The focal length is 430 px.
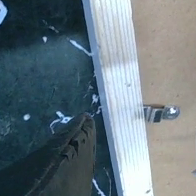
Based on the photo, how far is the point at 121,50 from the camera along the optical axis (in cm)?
17.1

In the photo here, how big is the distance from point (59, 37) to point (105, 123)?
49mm

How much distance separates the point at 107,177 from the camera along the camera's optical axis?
0.233 m

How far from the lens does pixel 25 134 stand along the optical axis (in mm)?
206

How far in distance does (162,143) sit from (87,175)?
0.088 m

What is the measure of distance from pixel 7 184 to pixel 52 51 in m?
0.103

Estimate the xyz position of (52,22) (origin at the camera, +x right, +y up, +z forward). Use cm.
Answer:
(-1.8, 3.1, 17.8)

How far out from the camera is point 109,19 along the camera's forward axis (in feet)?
0.534

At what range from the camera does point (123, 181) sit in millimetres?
210

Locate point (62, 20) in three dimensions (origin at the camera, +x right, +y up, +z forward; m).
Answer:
(-0.014, 0.032, 0.179)

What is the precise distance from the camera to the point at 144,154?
0.670 feet

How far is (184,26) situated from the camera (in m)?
0.180

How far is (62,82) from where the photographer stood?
19.5cm
